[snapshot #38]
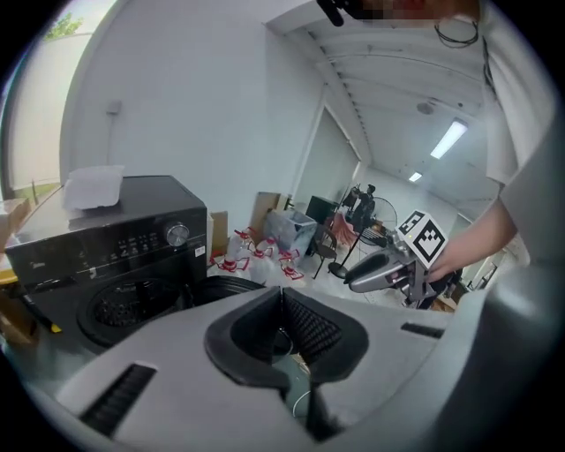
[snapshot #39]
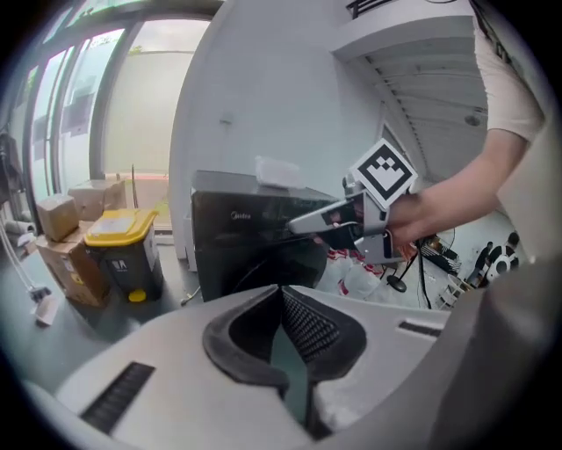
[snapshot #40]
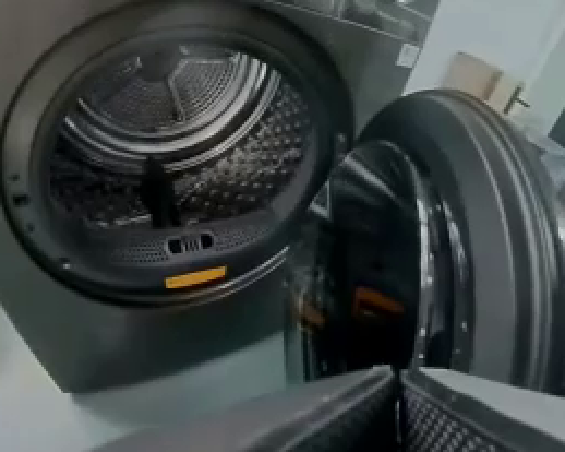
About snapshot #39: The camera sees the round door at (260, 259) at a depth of 1.2ft.
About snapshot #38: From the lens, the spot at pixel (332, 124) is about 7.2ft away.
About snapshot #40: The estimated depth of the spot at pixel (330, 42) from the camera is 1.2ft.
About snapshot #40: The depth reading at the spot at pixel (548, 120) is 6.6ft.
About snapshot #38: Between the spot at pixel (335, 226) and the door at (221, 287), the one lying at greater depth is the spot at pixel (335, 226).
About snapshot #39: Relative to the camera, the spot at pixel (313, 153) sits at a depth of 4.1ft.
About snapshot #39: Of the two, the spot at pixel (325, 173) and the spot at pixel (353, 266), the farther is the spot at pixel (325, 173).
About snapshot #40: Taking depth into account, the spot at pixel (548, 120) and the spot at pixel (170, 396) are 9.7ft apart.
